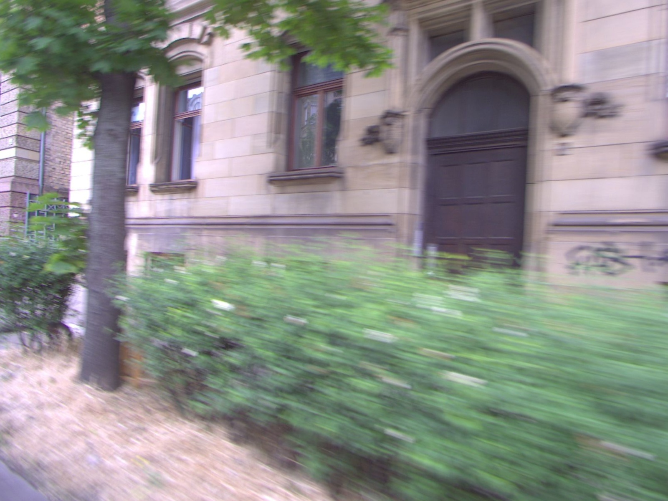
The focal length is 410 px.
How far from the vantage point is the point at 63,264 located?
3187 millimetres

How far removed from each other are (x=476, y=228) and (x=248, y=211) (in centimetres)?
345

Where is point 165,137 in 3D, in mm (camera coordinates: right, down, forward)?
(-3208, -2056, 8029)

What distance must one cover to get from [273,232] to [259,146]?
1.36 m

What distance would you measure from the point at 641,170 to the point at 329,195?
3.50 meters

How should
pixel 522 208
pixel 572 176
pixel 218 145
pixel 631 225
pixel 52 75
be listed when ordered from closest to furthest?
pixel 52 75, pixel 631 225, pixel 572 176, pixel 522 208, pixel 218 145

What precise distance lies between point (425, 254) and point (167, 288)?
11.3 feet

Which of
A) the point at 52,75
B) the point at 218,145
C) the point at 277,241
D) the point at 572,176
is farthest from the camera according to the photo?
the point at 218,145

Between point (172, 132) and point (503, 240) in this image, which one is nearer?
point (503, 240)

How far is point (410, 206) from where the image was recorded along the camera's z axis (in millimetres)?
5115

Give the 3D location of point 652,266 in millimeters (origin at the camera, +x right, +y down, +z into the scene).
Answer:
(2857, 135, 3588)

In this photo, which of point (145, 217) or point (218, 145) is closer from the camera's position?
point (218, 145)

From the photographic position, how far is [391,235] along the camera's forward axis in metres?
5.03

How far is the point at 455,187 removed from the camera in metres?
5.12

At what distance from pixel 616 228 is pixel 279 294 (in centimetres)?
336

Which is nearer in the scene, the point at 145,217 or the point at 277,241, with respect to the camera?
the point at 277,241

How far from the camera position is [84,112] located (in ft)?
10.2

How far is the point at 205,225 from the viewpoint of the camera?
6.94 meters

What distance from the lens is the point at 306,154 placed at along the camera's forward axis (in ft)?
22.1

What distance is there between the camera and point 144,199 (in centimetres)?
802

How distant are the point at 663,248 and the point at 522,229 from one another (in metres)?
1.35

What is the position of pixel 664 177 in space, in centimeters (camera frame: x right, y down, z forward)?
(303, -65, 370)

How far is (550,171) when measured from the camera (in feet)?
13.7
